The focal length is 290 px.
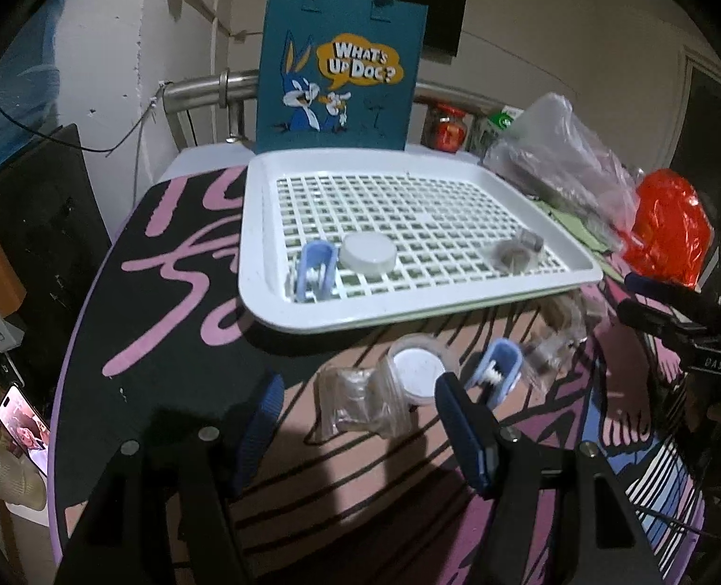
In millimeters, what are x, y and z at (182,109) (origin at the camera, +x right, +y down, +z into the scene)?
(-319, -334, 370)

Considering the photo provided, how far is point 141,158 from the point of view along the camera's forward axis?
306mm

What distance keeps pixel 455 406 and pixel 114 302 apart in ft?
0.74

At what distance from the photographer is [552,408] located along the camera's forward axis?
144mm

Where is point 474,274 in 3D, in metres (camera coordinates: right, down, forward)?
(0.087, -0.014, 0.211)

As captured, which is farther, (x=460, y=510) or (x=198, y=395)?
(x=198, y=395)

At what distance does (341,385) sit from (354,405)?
0.036 feet

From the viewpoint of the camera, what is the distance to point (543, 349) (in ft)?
0.51

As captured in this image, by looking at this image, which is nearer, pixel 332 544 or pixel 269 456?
pixel 332 544

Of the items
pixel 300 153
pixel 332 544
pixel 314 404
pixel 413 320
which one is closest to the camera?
pixel 332 544

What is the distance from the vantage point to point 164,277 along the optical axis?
18.1 cm

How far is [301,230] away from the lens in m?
0.22

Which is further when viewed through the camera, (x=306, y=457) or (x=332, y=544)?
(x=306, y=457)

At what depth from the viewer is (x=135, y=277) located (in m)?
0.18

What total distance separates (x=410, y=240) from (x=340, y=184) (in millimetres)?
115

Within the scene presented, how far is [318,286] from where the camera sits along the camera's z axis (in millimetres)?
172

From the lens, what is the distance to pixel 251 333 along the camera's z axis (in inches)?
6.34

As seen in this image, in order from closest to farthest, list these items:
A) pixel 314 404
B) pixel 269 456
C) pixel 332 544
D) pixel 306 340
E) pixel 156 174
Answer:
pixel 332 544
pixel 269 456
pixel 314 404
pixel 306 340
pixel 156 174

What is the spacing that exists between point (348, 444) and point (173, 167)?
449mm

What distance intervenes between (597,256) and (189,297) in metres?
0.48

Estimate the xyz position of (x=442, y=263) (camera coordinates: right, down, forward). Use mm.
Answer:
(63, -23, 215)

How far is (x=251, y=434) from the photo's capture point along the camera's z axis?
78mm

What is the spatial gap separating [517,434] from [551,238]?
0.28 m
